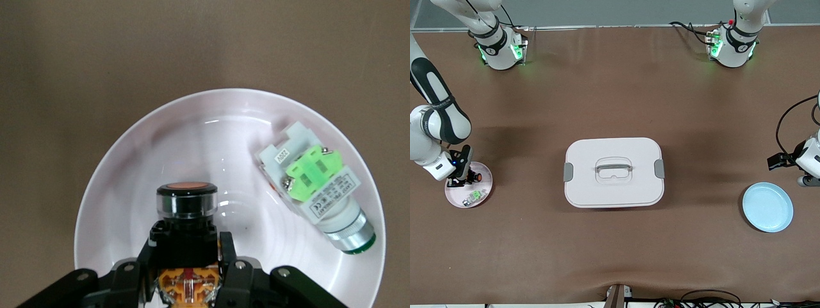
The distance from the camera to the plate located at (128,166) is 14.8 cm.
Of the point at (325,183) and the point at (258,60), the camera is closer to the point at (325,183).
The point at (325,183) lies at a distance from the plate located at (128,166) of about 11.4 cm.
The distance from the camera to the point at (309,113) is 14.7 cm.
